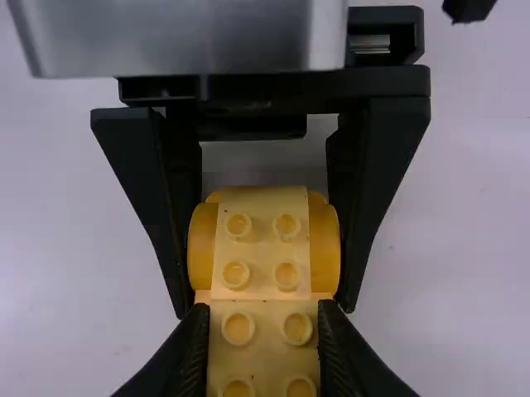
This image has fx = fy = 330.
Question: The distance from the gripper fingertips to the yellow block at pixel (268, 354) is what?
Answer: Around 0.01 metres.

